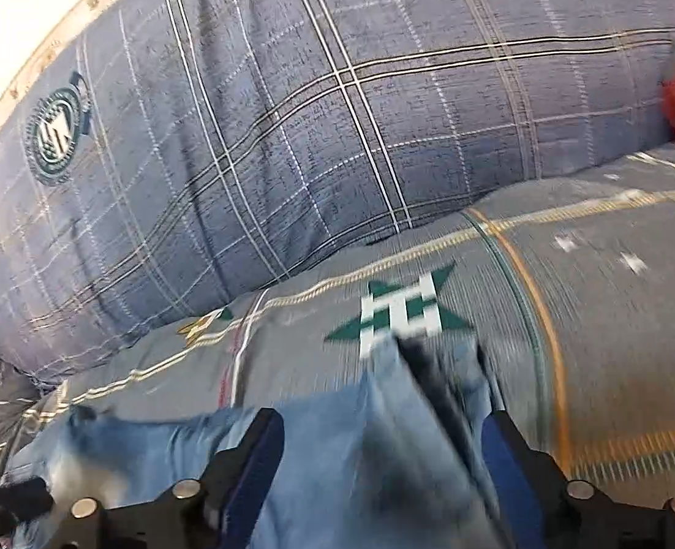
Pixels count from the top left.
Could you tell me how far apart the spot at pixel [530, 318] and the spot at pixel [595, 390] really are? No need to be exact. Tell me briefly.

Roughly 6 cm in a straight line.

Can you measure the spot at pixel [275, 268] to the spot at pixel [363, 206]? No need to be exact. Answer in a sentence.

The distance is about 12 cm.

Camera-to-spot at pixel [275, 268] range? No need to be exact. Answer in a sentence.

The camera is 42 cm from the spot at pixel [275, 268].

If you measured straight from the spot at pixel [448, 430] to the spot at pixel [64, 253] with a ruler, what would you get? No need to be exact. Tell me briefly.

Best guess: 53 cm.

Where along the depth axis is the spot at pixel [64, 253], counting from the camera? No need to be exact. Tell me briefly.

Estimated at 43 cm.

Estimate the distance from the camera to the spot at pixel [595, 390]. No need to be exact. Answer in a sentence.

The camera is 14 cm from the spot at pixel [595, 390].

Find the depth of the spot at pixel [90, 146]. No need to be exact. Answer in a sentence.

I'd estimate 37 cm.

the depth at the spot at pixel [363, 206]? No need to be exact. Tell me briefly.

Around 37 cm.

